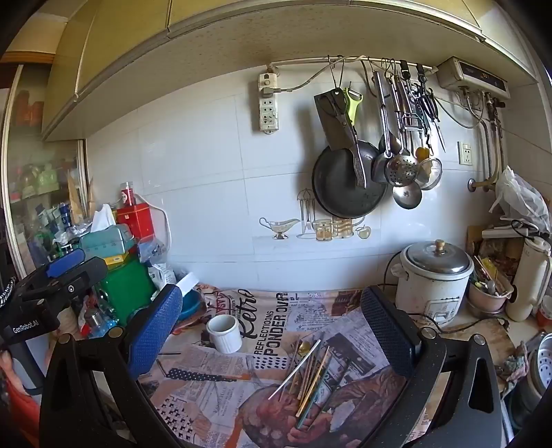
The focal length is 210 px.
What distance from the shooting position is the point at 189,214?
2.480 ft

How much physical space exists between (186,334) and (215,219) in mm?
423

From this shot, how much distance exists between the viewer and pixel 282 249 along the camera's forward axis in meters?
0.729

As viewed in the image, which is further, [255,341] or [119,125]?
[119,125]

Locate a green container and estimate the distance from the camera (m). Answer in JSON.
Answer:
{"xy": [126, 289], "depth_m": 0.587}

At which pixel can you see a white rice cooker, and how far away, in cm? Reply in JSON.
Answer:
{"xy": [433, 283], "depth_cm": 42.4}

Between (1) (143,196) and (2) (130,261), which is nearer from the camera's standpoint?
(2) (130,261)

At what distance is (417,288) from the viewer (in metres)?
0.470

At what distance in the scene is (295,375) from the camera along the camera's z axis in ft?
1.449

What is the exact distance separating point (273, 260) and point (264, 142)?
1.313ft

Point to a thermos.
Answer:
(528, 279)

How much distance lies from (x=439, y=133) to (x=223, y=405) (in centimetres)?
93.9

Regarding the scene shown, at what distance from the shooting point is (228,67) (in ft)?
1.767

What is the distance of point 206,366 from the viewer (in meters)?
0.490

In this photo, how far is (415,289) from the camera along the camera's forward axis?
47.5cm

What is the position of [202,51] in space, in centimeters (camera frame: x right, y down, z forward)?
(-18.2, -47.8, 40.8)

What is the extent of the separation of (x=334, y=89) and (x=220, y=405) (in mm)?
866

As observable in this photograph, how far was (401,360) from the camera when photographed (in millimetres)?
63

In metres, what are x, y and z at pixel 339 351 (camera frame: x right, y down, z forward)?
(0.194, 0.345, 0.498)

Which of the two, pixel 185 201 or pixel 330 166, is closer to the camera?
pixel 330 166
